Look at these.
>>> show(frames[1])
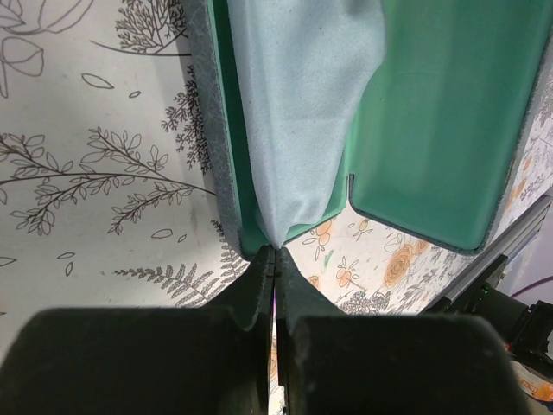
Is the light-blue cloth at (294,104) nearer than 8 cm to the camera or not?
no
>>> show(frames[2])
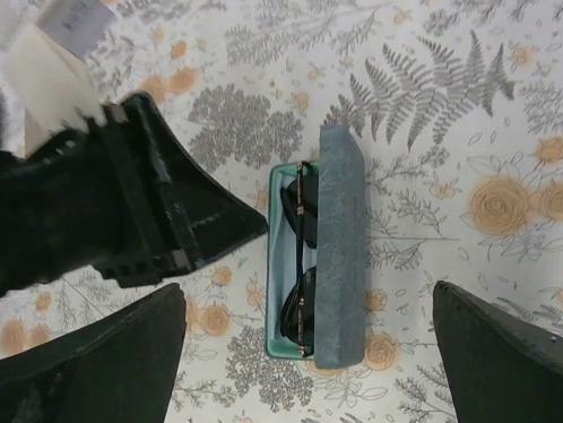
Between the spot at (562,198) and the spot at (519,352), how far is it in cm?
27.1
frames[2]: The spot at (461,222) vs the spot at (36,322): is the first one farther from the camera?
no
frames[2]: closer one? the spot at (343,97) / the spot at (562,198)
spot at (562,198)
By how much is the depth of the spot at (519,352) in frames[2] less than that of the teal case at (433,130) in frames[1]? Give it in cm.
4.9
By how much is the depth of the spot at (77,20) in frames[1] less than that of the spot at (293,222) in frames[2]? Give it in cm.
27.5
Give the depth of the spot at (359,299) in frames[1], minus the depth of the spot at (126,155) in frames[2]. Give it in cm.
4.5
